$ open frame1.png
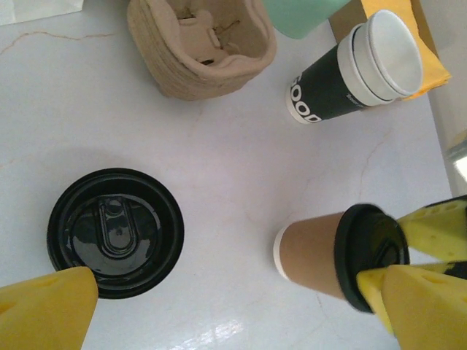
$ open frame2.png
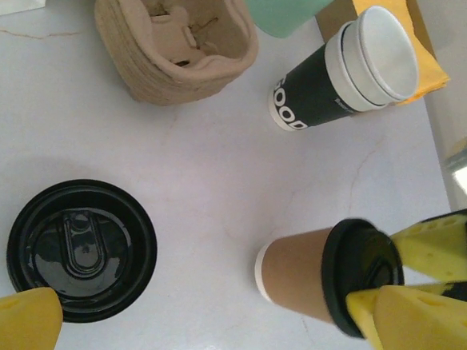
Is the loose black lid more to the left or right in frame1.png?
Left
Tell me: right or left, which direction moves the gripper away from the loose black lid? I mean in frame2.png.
Right
